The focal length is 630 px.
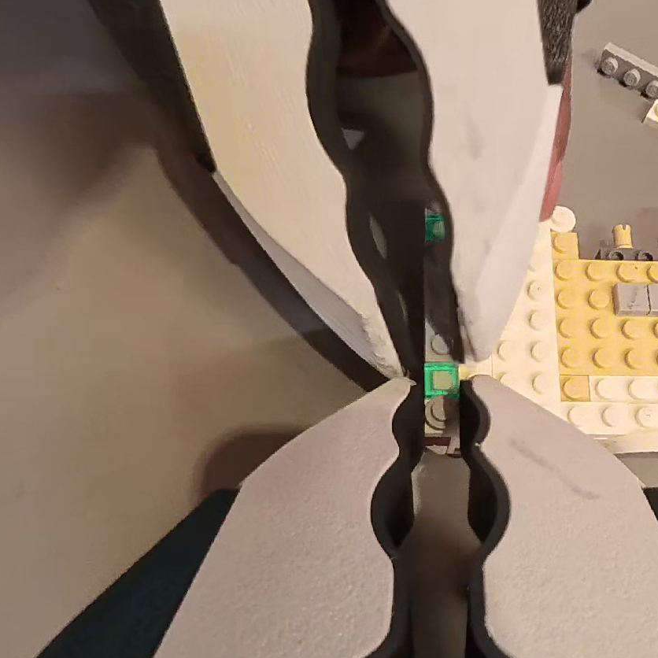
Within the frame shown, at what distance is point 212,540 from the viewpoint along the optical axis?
0.285 ft

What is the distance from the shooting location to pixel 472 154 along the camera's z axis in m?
0.121

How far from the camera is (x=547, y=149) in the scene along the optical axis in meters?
0.120

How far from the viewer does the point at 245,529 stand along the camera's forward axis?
88 millimetres
